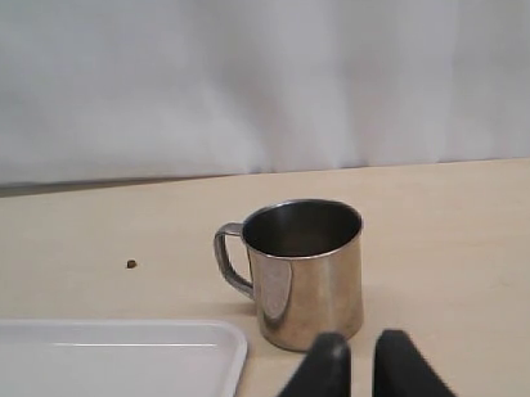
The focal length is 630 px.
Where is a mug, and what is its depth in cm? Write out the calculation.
Pixel: (302, 243)
Edge pixels: (288, 201), (288, 348)
Size in pixels = 348 - 201 = 147 px
Actual size ≈ 10.5 cm
Depth = focal length × actual size / size in pixels = 630 × 10.5 / 147 = 45.0 cm
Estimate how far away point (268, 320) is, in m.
0.435
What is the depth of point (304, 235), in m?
0.465
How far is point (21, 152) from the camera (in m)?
0.668
